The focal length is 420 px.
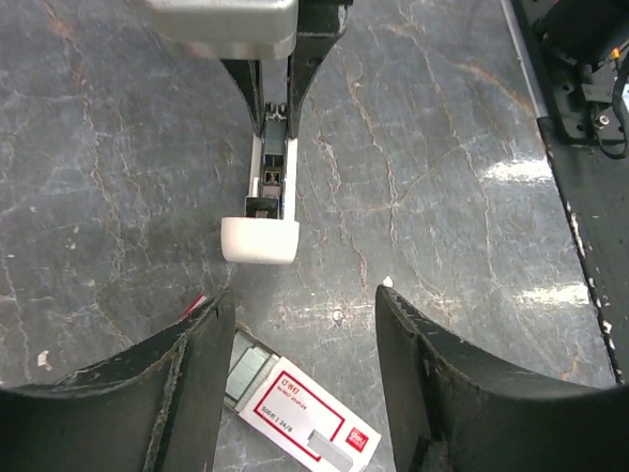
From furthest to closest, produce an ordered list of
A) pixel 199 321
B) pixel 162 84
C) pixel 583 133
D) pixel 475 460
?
pixel 583 133, pixel 162 84, pixel 199 321, pixel 475 460

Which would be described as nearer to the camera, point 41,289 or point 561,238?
point 41,289

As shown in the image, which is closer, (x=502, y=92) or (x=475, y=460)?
(x=475, y=460)

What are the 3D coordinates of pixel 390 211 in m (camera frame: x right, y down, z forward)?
(0.053, -0.017, 0.292)

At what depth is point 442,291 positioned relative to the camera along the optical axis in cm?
27.7

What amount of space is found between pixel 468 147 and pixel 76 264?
0.932 feet

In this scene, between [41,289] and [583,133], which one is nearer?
[41,289]

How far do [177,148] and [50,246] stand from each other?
98 mm

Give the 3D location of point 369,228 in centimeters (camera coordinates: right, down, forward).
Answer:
(3.7, -0.5, 28.5)

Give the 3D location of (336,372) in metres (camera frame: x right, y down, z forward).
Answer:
(0.013, 0.081, 0.246)

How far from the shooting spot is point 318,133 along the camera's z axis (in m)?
0.305

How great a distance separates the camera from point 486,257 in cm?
29.3

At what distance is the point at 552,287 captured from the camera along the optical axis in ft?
0.965

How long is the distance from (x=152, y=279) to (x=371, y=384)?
0.144 m

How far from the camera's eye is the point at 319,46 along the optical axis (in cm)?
19.2

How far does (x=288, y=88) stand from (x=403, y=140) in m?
0.116

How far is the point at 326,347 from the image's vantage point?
0.822ft

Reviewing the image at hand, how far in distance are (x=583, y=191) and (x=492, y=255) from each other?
0.105 metres

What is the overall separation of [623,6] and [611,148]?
10.4cm

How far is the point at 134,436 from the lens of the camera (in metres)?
0.063

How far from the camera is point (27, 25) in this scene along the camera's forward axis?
295 mm

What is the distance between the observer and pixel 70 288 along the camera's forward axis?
236 millimetres

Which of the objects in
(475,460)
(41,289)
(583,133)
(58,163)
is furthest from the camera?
(583,133)
